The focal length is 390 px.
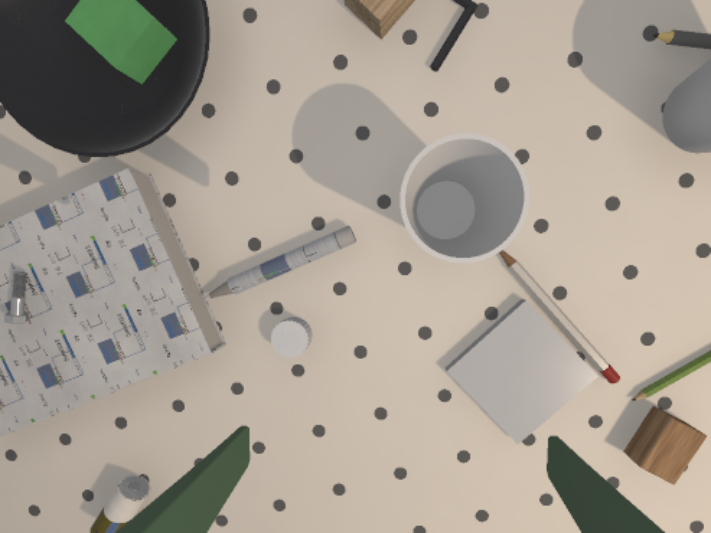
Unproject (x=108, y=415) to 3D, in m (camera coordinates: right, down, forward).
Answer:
(-0.214, 0.131, 0.342)

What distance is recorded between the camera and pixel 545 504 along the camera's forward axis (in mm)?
306

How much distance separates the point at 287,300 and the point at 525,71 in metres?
0.253

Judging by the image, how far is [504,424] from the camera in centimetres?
29.6

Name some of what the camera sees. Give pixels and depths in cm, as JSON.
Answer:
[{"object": "marker", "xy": [286, 262], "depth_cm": 30.1}, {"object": "tile", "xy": [521, 370], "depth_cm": 29.2}, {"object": "cup", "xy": [465, 198], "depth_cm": 29.3}, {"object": "hex key", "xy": [456, 29], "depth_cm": 28.4}, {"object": "pencil", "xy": [560, 319], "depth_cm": 28.7}, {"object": "block", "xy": [664, 445], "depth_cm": 27.0}]

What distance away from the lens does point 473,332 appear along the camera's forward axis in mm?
303

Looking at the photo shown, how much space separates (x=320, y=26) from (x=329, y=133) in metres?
0.078

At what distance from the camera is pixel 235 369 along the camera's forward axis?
1.072ft

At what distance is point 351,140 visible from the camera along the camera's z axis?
304 mm

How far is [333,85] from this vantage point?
30.3 centimetres

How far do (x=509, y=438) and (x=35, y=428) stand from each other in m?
0.412

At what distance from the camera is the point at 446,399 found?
1.014 feet

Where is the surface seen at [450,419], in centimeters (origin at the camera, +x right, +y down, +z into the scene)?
(7.9, 12.8, 31.0)

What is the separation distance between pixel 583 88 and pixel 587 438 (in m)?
0.273

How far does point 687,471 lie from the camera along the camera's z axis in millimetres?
292
